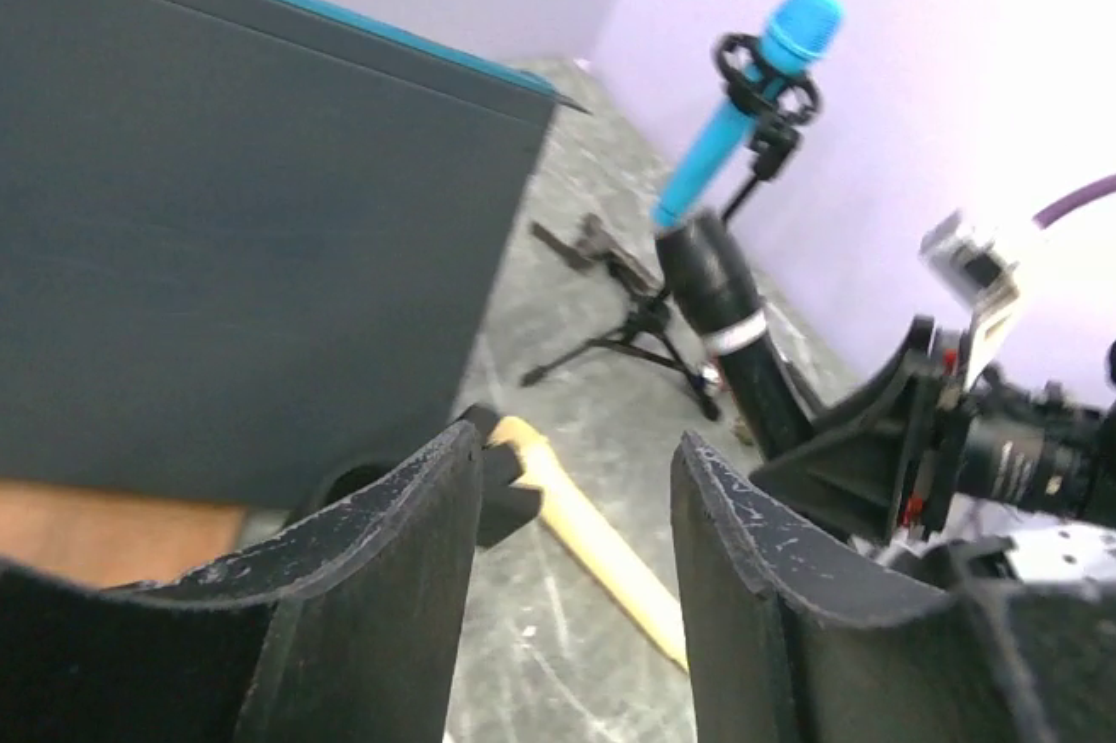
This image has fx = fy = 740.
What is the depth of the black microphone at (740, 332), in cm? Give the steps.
Actual size: about 3.6 cm
Endpoints: (706, 351), (766, 319)
Size in the image = sqrt((766 - 706)^2 + (351 - 319)^2) = 68 px
Distance from the camera = focal length * actual size / size in the image = 740 * 3.6 / 68 = 39.2 cm
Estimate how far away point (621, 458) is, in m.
0.63
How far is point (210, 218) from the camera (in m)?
0.36
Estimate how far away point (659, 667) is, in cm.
53.6
